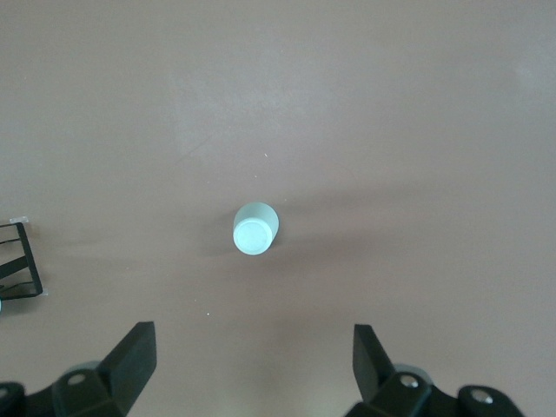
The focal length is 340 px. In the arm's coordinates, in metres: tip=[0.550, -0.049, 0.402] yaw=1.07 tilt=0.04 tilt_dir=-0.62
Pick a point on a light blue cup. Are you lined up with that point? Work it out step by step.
Light blue cup: pixel (255, 221)
Spot straight below the gripper: (272, 207)
Gap right in the image ~ -0.022 m
Gap up in the image ~ -0.009 m
Image right, in the arm's axes = (cos(yaw), sin(yaw)) = (cos(1.07), sin(1.07)) = (0.480, 0.877)
Image up, in the arm's axes = (-sin(yaw), cos(yaw)) = (-0.877, 0.480)
Move = gap right * image right + gap up * image up = -0.022 * (0.480, 0.877) + (-0.009) * (-0.877, 0.480) = (-0.003, -0.024) m
Goal = tip + move = (0.550, -0.049) + (-0.003, -0.024) = (0.547, -0.073) m
Distance to move = sqrt((-0.003)**2 + (-0.024)**2) = 0.024 m
Lined up (within 0.02 m)? 0.024 >= 0.02, so no
